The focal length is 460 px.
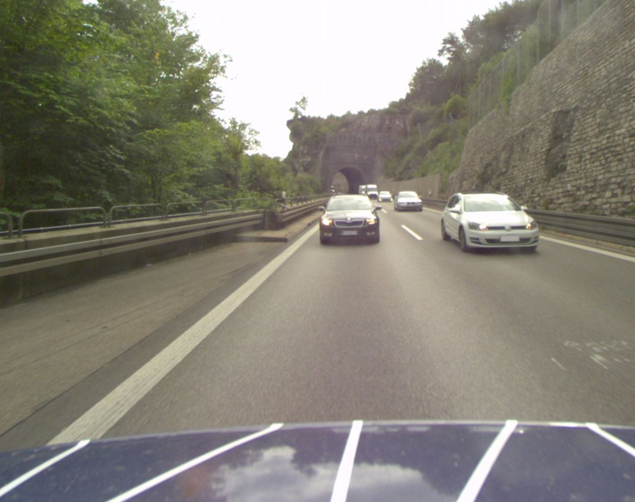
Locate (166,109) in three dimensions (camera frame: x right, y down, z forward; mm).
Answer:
(-5450, -5205, 16663)

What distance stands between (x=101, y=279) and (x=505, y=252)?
905 cm

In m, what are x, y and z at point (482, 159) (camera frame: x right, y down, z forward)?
(10.09, -5.58, 26.41)

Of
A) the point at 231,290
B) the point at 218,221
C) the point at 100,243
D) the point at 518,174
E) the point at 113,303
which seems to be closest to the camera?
the point at 113,303

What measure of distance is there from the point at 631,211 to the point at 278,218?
10.9 m

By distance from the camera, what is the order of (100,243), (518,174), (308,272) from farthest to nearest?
1. (518,174)
2. (308,272)
3. (100,243)

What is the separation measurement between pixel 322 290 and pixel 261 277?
1778 mm

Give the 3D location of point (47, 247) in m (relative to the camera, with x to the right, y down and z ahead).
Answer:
(-4.22, -0.11, 7.68)

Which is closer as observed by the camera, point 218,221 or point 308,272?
point 308,272

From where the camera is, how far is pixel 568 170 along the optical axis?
14.8m

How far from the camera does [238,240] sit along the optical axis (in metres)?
14.4

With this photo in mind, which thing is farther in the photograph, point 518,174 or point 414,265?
point 518,174

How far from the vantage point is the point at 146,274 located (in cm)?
1006

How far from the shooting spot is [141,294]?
8159 mm

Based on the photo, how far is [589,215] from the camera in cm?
1308

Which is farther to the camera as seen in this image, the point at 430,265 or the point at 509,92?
the point at 509,92

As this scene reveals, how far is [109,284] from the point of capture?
9069mm

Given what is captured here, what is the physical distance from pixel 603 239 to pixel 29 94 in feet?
47.1

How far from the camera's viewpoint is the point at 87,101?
12.0 metres

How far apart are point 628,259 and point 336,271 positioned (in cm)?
640

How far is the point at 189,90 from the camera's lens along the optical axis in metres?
16.1

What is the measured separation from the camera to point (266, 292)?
8.02 m

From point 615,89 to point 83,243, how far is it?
1448 cm
